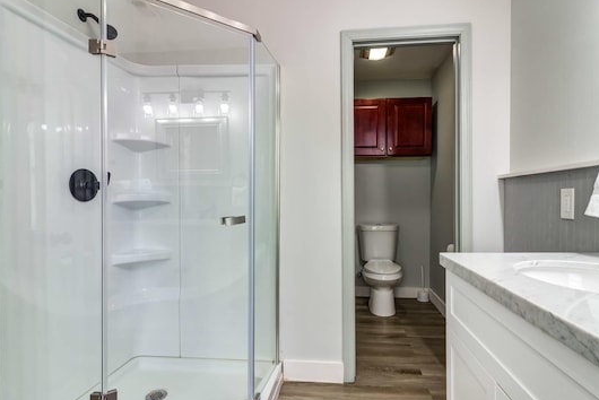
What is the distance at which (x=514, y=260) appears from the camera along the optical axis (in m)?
0.89

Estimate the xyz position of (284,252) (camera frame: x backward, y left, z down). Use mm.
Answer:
(-1810, 89, 311)

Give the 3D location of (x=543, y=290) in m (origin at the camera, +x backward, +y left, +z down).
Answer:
(-0.56, -0.45, 0.17)

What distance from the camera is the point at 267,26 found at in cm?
185

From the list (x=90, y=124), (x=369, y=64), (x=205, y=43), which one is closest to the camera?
(x=90, y=124)

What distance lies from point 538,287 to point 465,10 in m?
1.69

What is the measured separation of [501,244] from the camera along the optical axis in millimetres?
1663

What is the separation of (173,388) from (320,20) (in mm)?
2155

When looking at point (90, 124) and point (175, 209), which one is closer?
point (90, 124)

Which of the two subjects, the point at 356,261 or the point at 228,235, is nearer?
the point at 228,235

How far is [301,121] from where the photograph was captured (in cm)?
181

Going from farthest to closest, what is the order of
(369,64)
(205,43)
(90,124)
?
(369,64) > (205,43) > (90,124)

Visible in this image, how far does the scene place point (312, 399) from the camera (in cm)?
159

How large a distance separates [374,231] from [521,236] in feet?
4.86

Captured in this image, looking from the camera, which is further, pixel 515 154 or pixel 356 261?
pixel 356 261

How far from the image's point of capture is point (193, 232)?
1.85 meters

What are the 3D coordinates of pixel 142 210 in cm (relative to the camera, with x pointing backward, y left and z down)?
(-182, 91, 7)

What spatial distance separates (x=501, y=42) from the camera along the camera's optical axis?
167 cm

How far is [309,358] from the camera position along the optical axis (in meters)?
1.77

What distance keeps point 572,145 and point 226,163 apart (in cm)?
157

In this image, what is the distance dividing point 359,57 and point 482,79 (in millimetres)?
1241

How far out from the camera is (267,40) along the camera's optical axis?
72.7 inches

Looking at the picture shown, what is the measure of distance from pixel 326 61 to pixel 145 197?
1284mm
